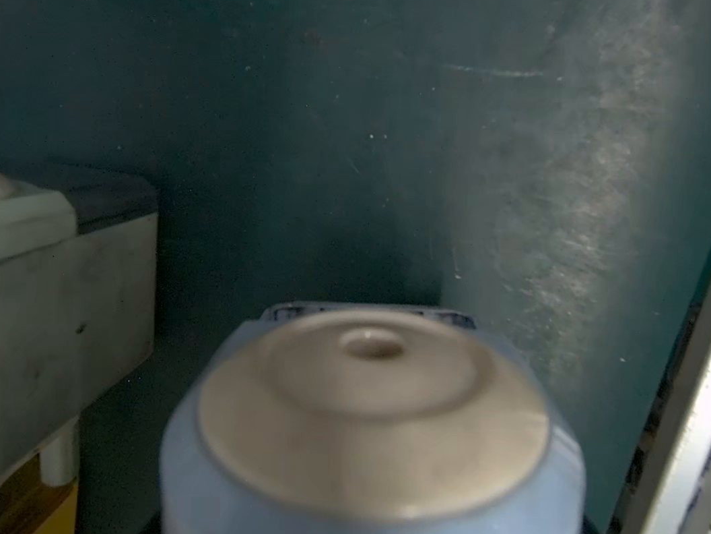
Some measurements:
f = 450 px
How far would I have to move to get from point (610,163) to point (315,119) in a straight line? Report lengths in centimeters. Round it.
9 cm
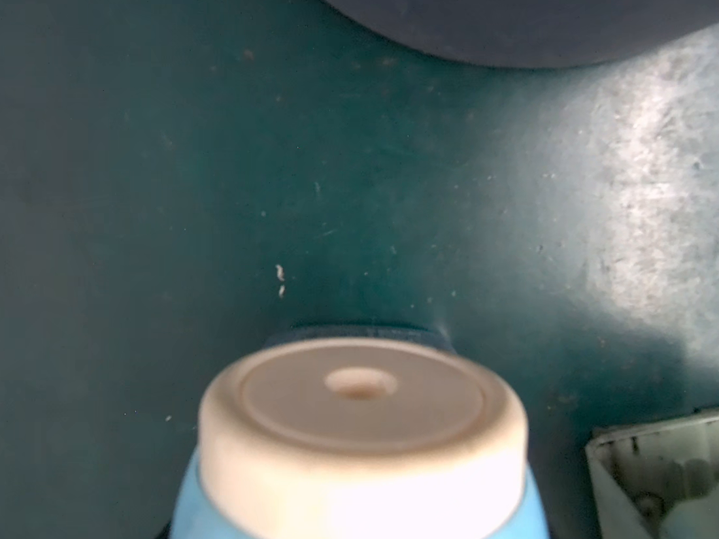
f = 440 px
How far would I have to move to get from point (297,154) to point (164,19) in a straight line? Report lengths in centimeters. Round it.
5 cm
